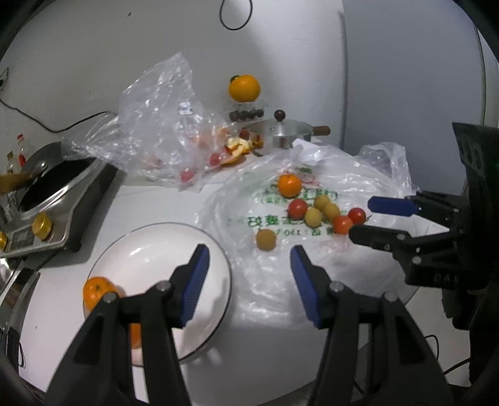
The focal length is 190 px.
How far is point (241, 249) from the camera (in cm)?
19.6
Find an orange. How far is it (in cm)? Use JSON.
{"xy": [243, 88], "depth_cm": 48.6}
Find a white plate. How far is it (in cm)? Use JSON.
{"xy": [144, 257], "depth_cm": 21.3}
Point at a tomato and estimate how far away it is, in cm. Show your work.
Position in the image: (297, 209)
Edge pixels: (293, 219), (301, 199)
Size in the image = sqrt((301 - 293)^2 + (219 - 199)^2) = 22 px
Physical size: about 3.0 cm
Depth = focal length * physical size / size in the image = 190 * 3.0 / 22 = 25.9 cm
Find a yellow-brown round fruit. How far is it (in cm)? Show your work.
Position in the image: (265, 237)
Edge pixels: (266, 229), (266, 250)
Size in the image = 250 - 229 = 21 px
Physical size: about 2.6 cm
Depth = focal length * physical size / size in the image = 190 * 2.6 / 21 = 23.5 cm
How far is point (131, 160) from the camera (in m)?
0.35
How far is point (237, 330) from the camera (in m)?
0.15
